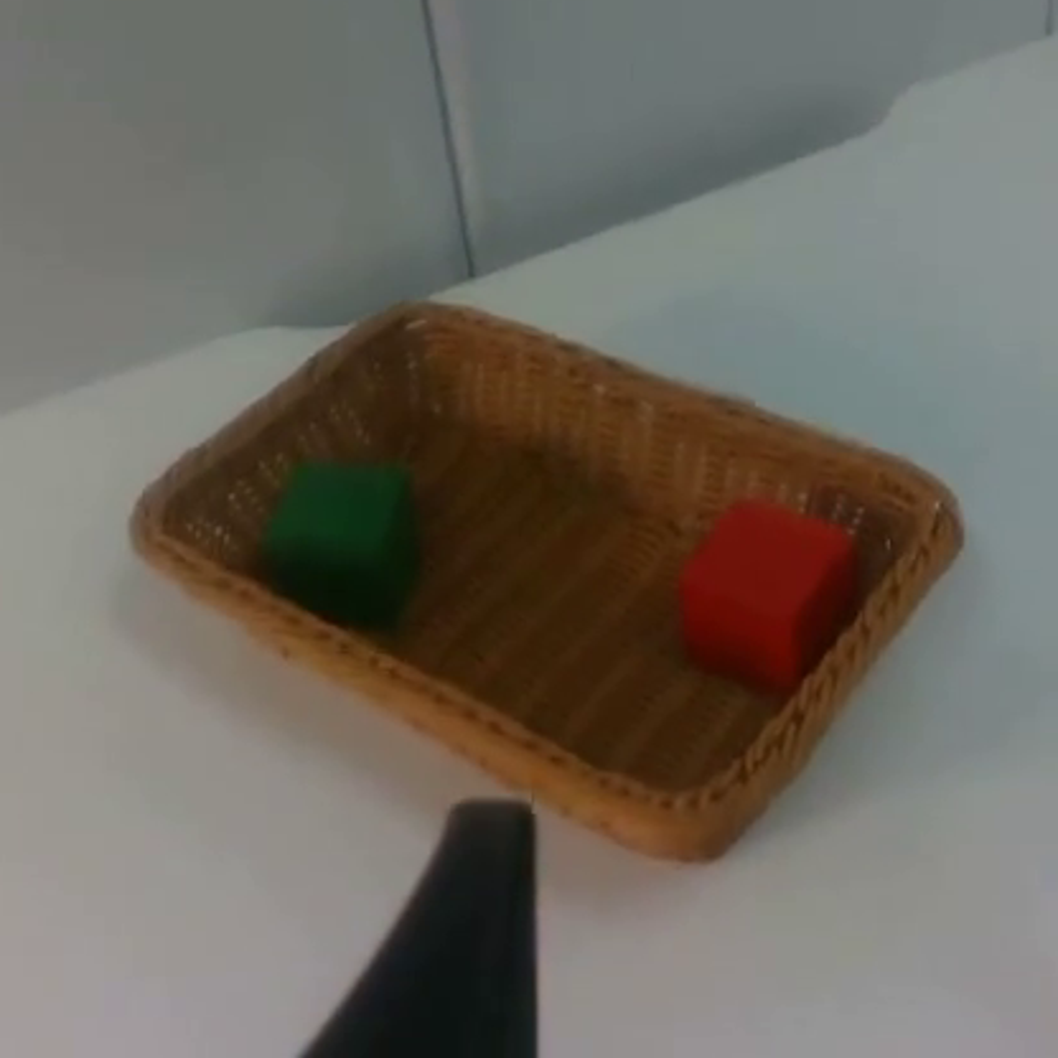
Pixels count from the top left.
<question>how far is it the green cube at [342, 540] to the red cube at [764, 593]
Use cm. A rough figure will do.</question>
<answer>16</answer>
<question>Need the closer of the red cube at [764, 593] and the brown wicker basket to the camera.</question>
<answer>red cube</answer>
